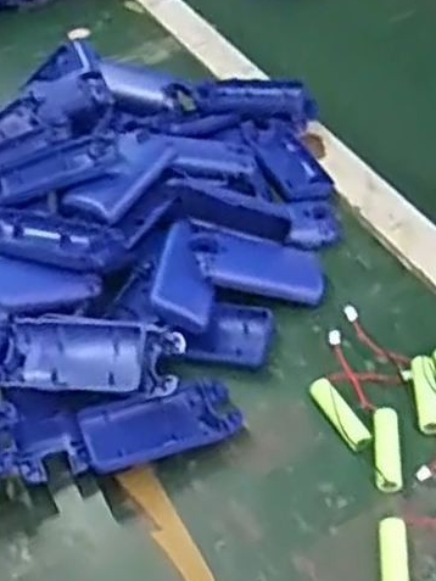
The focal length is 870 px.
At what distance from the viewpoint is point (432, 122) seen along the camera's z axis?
1.060 metres

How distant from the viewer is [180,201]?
0.622 m

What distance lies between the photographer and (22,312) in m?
0.556

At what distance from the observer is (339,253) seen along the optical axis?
63.5 cm

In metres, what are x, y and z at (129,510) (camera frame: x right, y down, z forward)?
(-0.052, 0.129, 0.519)

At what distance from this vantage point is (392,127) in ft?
3.663

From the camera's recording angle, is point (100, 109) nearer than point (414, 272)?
No

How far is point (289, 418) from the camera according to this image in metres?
0.545

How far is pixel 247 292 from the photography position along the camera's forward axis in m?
0.588

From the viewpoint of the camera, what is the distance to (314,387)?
21.35 inches

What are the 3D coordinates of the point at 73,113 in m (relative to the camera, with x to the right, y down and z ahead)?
(-0.115, -0.141, 0.696)

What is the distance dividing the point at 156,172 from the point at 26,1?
43.0cm

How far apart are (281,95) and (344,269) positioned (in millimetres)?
194

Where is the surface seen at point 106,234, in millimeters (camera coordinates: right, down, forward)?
(-73, -37, 578)

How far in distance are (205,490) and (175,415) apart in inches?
1.98

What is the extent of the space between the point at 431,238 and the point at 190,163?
18.8 centimetres

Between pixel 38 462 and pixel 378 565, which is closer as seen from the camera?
pixel 378 565

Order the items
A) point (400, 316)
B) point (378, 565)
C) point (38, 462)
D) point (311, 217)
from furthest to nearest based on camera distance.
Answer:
point (311, 217)
point (400, 316)
point (38, 462)
point (378, 565)

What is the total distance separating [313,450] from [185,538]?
0.304ft

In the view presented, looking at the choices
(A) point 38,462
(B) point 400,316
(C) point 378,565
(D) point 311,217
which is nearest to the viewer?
(C) point 378,565

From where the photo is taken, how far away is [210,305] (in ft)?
1.899

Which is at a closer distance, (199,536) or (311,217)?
(199,536)

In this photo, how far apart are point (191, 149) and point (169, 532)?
29.6 centimetres
